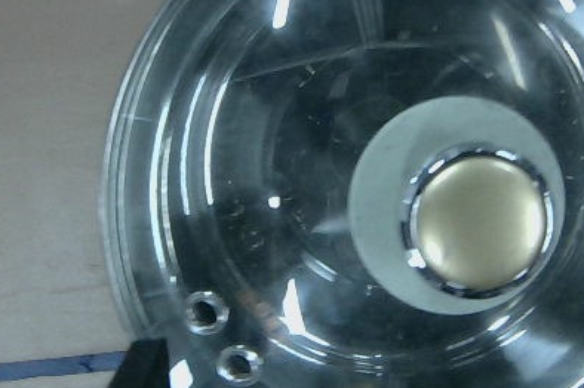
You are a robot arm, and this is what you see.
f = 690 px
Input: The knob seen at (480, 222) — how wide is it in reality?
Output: 3.7 cm
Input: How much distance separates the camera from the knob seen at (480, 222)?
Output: 19.2 cm
